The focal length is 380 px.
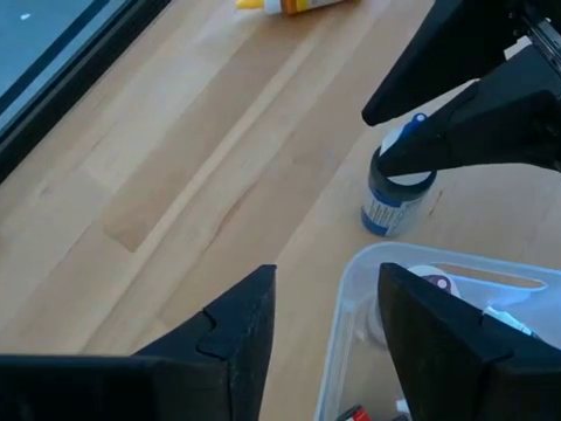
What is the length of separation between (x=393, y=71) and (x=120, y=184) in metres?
0.229

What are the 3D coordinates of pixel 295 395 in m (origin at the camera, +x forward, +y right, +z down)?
(0.239, 0.009, 0.118)

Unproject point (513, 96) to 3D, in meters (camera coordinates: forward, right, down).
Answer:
(0.132, 0.082, -0.040)

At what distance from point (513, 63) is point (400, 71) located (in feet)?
0.193

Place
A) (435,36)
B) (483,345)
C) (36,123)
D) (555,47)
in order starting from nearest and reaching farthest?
(483,345) < (555,47) < (435,36) < (36,123)

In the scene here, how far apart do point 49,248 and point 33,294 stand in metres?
0.036

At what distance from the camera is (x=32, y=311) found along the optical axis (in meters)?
0.281

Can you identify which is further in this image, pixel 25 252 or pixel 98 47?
pixel 98 47

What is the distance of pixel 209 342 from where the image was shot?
62mm

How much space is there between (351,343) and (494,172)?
6.39 inches

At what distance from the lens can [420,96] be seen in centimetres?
19.5

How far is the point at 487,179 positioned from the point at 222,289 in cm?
20.8

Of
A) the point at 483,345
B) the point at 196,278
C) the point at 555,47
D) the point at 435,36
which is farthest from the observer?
the point at 196,278

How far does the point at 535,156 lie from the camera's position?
15.3 centimetres

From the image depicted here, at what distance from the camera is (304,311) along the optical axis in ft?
0.842

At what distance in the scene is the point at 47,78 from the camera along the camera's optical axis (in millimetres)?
341

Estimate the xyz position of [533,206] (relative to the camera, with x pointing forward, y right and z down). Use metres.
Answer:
(0.263, 0.177, -0.003)

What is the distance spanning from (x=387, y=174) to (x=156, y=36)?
293 mm

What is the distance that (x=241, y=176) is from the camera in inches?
11.83

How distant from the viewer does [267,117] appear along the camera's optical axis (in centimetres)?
31.7

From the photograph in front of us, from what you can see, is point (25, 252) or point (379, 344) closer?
point (379, 344)

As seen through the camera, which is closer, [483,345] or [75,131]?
[483,345]

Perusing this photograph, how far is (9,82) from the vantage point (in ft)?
5.252
